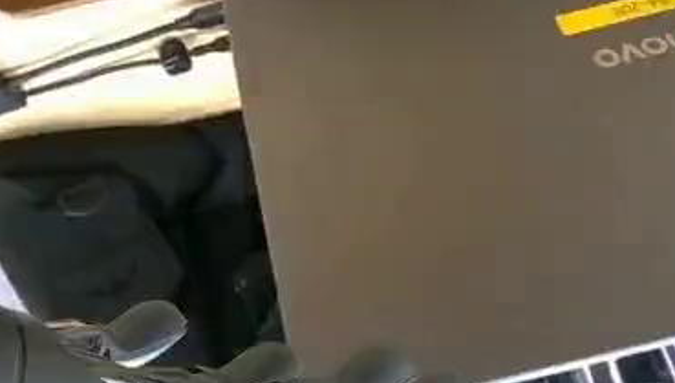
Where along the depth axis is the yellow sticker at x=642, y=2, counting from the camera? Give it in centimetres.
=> 36.5 cm
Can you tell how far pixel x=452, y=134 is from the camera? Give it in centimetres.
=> 34.1 cm
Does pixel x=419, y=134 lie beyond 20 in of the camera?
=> no
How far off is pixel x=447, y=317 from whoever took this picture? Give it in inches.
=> 11.6 in
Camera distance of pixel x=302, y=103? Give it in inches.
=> 14.3 in
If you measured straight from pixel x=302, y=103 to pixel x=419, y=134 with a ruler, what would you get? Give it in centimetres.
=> 5.7 cm
